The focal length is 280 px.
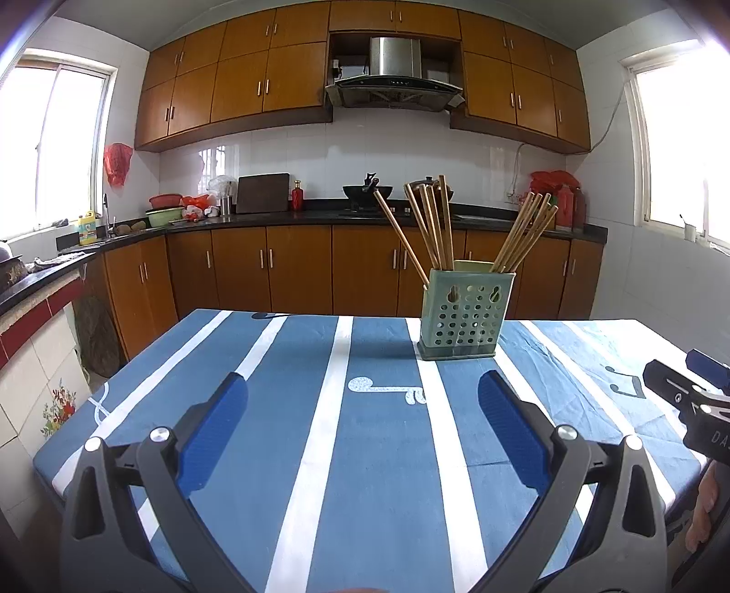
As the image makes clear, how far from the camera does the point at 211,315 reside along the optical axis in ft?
1.732

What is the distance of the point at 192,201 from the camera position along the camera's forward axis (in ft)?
5.914

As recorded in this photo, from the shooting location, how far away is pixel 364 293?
1.586 m

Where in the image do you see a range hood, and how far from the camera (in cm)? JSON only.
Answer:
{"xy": [394, 82], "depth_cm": 128.4}

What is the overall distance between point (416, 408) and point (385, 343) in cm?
16.2

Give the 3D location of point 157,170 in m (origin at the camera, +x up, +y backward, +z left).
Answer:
(1.135, -1.801, 1.842)

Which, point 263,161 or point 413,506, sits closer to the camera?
point 413,506

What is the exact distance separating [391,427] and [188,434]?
0.245 metres

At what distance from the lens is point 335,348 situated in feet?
1.424

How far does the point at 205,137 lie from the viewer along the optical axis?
1686mm

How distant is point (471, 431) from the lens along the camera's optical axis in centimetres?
26.4

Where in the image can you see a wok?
(367,192)

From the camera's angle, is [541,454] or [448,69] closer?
[541,454]

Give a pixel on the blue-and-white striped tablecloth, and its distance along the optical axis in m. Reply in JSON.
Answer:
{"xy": [292, 402], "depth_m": 0.309}

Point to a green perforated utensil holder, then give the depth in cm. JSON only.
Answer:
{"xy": [463, 314], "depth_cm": 38.3}

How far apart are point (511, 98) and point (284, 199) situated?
1768mm

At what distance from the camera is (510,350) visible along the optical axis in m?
0.430

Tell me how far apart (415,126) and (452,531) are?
7.124 ft

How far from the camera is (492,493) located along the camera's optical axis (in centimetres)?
18.5

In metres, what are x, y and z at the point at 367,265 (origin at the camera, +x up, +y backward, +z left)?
(0.175, -1.530, -0.018)

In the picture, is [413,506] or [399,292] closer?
[413,506]
